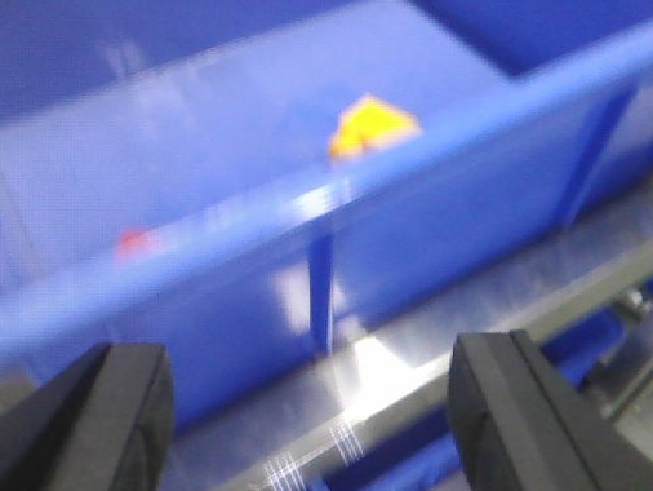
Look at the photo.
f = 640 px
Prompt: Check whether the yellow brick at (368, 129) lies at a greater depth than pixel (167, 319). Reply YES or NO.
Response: YES

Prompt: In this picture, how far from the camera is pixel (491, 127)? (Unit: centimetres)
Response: about 23.3 centimetres

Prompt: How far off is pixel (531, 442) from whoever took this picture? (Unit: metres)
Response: about 0.090 metres

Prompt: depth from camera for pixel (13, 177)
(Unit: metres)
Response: about 0.461 metres

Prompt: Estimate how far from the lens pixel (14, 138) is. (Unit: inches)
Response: about 19.1 inches

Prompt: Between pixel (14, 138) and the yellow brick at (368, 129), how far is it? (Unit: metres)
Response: about 0.271 metres

